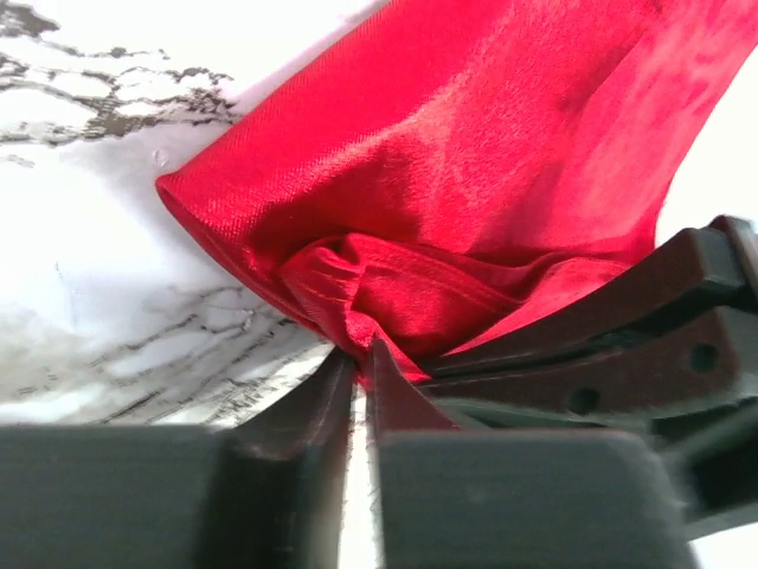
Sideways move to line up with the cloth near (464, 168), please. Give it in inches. 1.3in to the right
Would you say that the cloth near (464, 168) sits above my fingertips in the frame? yes
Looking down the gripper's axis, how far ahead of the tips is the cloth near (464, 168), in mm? around 47mm
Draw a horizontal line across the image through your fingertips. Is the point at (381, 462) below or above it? below
